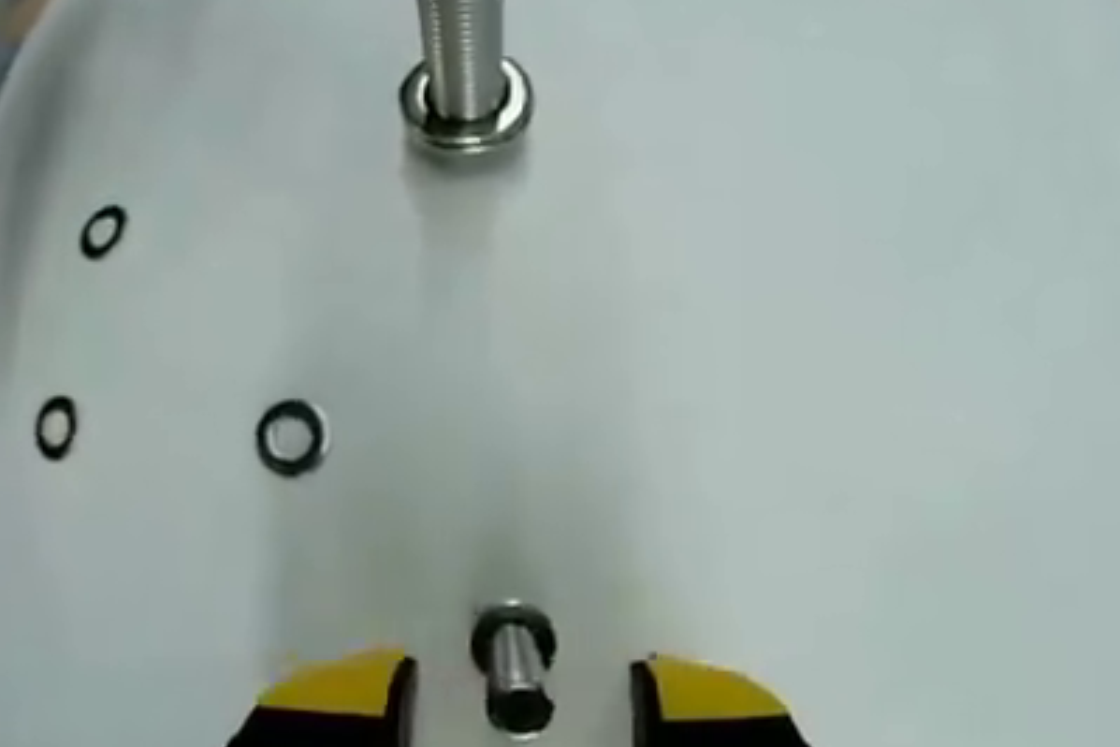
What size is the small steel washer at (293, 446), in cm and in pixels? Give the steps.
True span ≈ 1.9 cm
Opposite edges: (293, 400), (293, 476)
Span in the image = 476 − 400 = 76 px
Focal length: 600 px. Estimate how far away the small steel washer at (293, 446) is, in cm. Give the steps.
Depth = focal length × true span / span in the image = 600 × 1.9 / 76 = 15.0 cm
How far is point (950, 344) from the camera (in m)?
0.15
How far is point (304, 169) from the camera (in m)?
0.16
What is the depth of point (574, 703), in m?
0.13
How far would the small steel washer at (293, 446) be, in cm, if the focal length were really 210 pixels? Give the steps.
Depth = focal length × true span / span in the image = 210 × 1.9 / 76 = 5.2 cm
